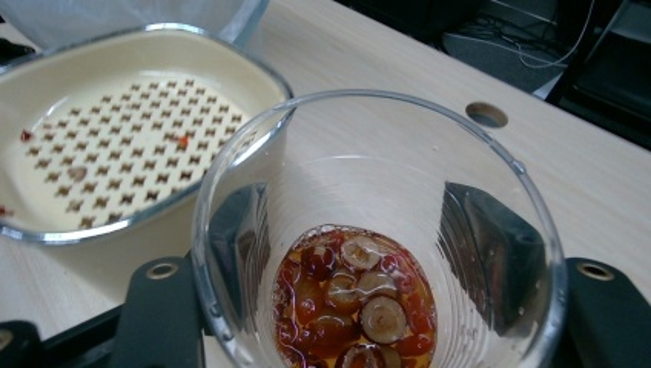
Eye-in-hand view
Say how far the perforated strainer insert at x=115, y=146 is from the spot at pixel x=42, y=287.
132 mm
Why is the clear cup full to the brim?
The clear cup isn't full to the brim; its reddish contents are only at the bottom.
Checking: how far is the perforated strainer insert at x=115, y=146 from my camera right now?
181 mm
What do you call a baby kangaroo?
A joey
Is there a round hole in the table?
Yes, there is a round hole in the tabletop.
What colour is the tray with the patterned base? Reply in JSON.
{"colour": "cream"}
